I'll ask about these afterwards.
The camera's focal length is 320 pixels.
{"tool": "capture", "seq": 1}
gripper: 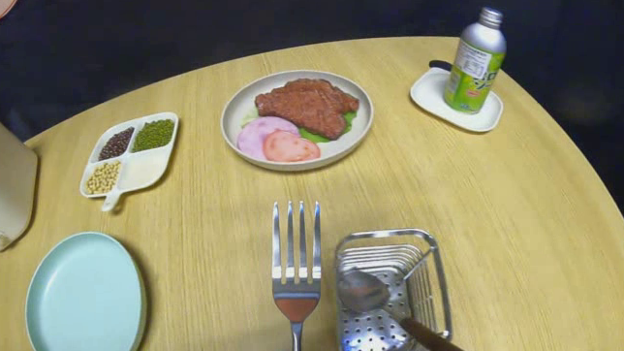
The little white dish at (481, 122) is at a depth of 17 inches.
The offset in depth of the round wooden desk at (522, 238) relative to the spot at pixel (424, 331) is 6 inches.
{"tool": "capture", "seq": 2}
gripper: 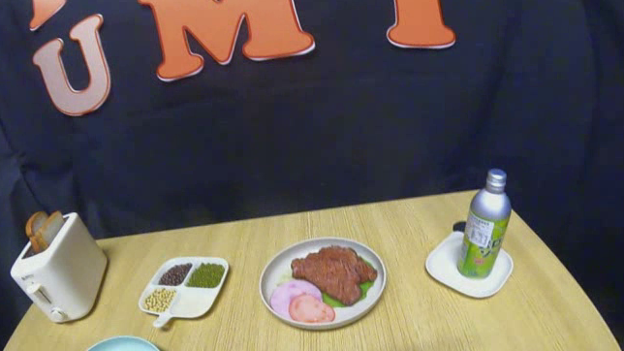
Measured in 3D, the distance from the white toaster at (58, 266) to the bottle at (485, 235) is 28 inches.
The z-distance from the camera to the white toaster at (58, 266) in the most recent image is 17 inches.
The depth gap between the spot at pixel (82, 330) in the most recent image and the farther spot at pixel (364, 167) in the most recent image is 13 inches.
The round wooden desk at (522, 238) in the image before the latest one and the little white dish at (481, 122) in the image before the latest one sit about 8 inches from each other.
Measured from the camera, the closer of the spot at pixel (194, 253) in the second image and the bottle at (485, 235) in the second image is the bottle at (485, 235) in the second image.
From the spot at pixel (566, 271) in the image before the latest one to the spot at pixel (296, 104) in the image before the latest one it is 17 inches.
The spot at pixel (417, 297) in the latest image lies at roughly 17 inches from the camera.
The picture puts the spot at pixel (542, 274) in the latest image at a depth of 17 inches.
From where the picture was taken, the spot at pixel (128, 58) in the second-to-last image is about 23 inches away.
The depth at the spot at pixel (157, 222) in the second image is 34 inches.
